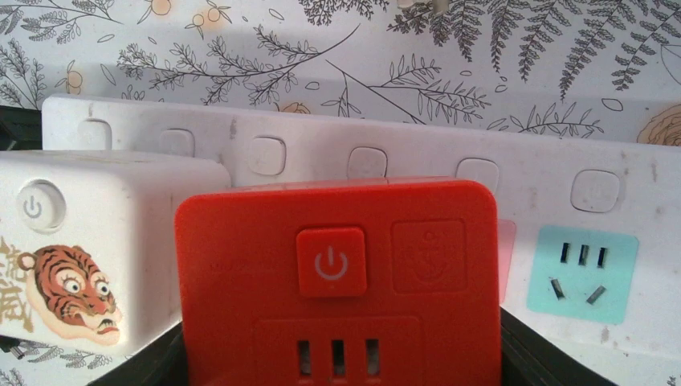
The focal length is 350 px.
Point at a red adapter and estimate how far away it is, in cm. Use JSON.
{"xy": [339, 287], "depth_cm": 6.5}
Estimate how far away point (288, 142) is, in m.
0.141
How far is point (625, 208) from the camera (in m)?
0.122
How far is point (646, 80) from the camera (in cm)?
14.3
